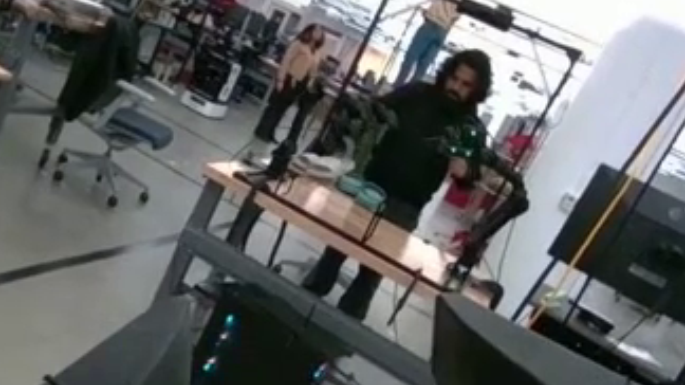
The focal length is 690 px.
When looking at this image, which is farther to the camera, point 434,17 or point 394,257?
point 434,17

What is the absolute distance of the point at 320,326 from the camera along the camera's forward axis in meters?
2.638

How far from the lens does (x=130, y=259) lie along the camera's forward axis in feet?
11.645

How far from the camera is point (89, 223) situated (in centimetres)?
371.5

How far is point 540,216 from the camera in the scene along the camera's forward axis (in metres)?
3.152

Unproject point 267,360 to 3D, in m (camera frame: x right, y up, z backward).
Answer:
(-0.293, -0.644, -2.587)

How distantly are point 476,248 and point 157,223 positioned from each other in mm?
2123

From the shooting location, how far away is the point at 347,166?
2907 mm

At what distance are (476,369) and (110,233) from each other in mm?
3890

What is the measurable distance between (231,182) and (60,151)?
2143 mm

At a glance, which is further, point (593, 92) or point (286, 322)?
point (593, 92)

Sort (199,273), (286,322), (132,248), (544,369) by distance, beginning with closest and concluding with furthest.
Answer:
(544,369) < (286,322) < (199,273) < (132,248)

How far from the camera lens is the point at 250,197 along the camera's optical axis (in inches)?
107.64

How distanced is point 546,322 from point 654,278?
0.375m

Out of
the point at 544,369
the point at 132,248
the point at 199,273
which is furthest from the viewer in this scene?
the point at 132,248

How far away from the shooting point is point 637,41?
10.684 feet

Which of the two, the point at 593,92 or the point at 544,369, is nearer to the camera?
the point at 544,369

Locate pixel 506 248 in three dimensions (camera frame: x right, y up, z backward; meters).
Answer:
(0.700, -0.247, -3.110)

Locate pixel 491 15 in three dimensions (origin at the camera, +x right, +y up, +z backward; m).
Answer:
(0.658, 0.799, -3.233)

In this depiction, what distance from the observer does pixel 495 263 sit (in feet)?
10.215

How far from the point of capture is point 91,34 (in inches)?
155.10

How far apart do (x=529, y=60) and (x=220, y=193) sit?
60.76 inches

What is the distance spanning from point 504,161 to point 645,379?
3.301ft
